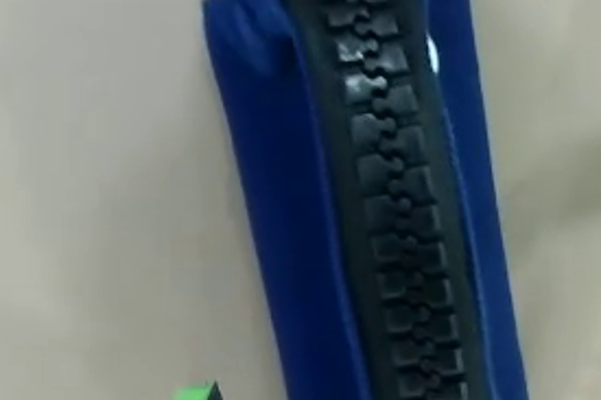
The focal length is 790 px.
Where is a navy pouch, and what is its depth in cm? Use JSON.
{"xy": [342, 31], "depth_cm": 15.4}
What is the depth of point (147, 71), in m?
0.240
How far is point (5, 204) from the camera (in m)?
0.247
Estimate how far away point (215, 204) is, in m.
0.251
